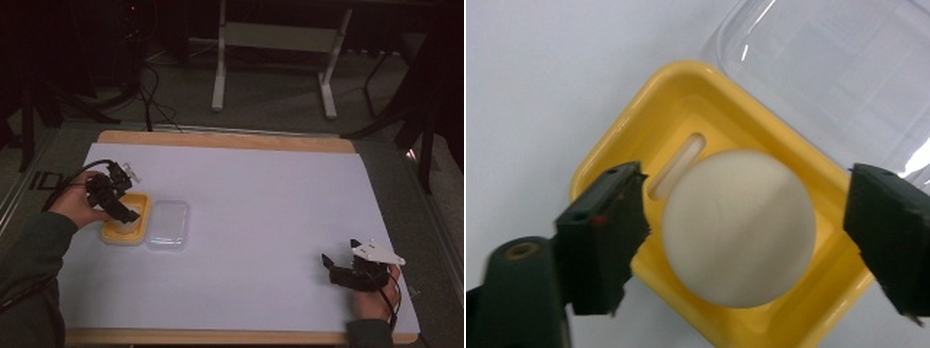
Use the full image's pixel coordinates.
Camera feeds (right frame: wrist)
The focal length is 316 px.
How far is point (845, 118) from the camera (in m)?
0.166
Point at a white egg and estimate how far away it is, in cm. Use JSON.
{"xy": [739, 226], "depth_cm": 12.5}
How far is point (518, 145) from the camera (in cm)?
18.4
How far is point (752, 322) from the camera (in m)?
0.152
